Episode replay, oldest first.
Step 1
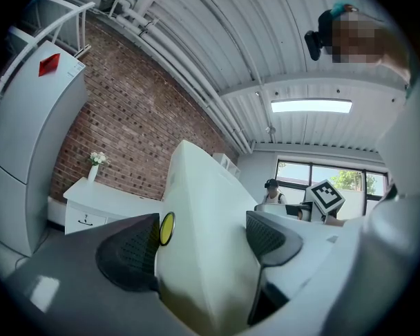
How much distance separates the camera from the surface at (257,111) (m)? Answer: 1.91
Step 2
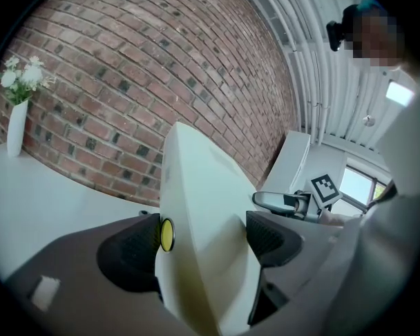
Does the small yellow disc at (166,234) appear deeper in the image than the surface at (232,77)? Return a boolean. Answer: false
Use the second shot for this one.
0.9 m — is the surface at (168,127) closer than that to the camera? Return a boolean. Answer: true
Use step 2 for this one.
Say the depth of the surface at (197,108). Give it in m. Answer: 0.43
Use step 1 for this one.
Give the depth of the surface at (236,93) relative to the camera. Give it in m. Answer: 1.49
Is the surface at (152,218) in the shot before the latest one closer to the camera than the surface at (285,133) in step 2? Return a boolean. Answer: true
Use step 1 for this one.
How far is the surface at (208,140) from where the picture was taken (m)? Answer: 2.10
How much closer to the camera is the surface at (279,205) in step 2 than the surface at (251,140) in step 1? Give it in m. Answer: 2.74
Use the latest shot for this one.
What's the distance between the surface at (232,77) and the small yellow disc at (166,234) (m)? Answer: 0.70
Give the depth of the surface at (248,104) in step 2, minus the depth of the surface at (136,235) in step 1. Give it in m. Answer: 0.54
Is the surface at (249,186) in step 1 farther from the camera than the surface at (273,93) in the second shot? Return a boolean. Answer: true
